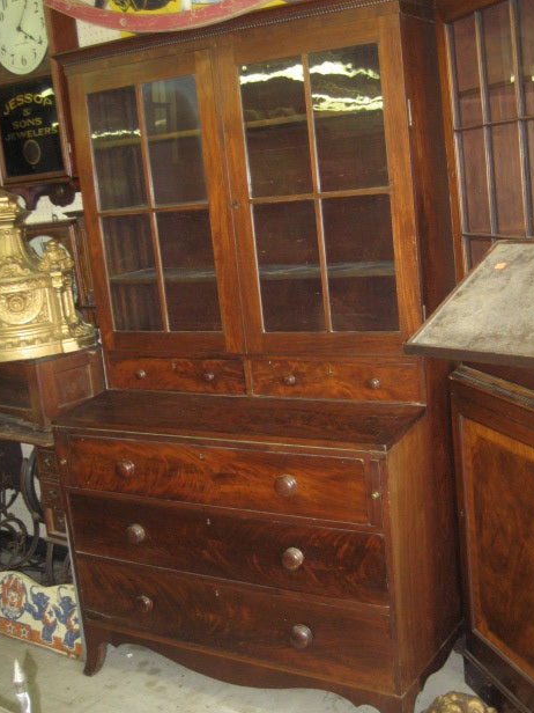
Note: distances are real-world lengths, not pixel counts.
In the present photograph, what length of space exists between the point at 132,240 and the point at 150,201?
0.17 metres

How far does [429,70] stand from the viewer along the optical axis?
8.15 feet

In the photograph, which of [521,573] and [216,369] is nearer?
[521,573]

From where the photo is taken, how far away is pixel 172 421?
2640 millimetres

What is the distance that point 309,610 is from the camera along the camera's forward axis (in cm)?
246

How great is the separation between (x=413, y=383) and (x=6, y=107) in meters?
1.96

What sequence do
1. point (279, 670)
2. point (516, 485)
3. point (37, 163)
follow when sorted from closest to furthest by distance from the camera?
point (516, 485), point (279, 670), point (37, 163)

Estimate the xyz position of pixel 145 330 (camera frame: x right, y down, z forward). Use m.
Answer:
(-0.42, -0.09, 2.92)

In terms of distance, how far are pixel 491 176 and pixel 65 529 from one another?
201cm

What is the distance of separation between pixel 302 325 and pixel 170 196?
24.2 inches

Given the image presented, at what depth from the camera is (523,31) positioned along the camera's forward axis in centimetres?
227

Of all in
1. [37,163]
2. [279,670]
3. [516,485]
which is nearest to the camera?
[516,485]

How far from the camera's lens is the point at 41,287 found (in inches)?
120

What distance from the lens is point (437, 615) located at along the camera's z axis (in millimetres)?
2619

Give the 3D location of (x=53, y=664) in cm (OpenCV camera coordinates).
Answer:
(-78, 113, 308)

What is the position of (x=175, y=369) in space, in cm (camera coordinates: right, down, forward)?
(-32, 5, 290)

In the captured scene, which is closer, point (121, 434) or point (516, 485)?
point (516, 485)

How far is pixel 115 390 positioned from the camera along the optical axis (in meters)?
3.05

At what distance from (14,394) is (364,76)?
1.72m

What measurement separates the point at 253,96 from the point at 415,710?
6.39 feet

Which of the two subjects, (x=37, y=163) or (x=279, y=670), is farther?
(x=37, y=163)

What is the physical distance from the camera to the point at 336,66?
2.40 m

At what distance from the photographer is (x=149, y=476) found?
267 cm
